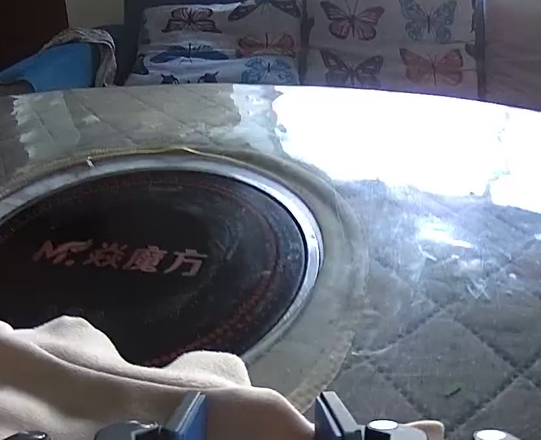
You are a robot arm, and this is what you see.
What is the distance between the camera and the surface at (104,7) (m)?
1.961
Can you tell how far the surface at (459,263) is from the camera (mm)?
269
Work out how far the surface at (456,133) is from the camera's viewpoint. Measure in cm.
44.1
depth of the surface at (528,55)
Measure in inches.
59.7
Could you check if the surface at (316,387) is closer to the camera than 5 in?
no
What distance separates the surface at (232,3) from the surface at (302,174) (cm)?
159.5
